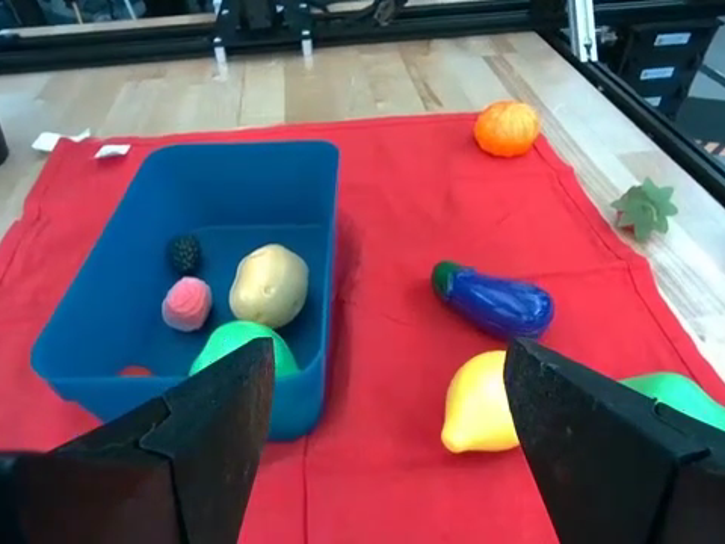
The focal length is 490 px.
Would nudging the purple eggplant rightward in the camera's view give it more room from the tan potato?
Yes.

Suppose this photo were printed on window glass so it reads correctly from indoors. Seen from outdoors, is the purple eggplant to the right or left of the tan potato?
Left.

